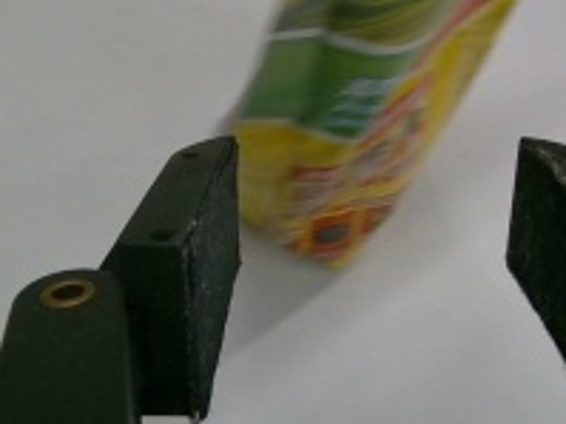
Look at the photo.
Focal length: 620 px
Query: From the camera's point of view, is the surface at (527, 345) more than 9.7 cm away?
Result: Yes.
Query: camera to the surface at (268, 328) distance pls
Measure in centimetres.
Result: 21.2 cm.
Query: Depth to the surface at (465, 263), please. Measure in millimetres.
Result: 243 mm.
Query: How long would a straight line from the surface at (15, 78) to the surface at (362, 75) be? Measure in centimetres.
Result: 13.9 cm.
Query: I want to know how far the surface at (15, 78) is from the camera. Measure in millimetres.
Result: 224 mm.
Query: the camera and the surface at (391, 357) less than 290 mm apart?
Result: Yes.
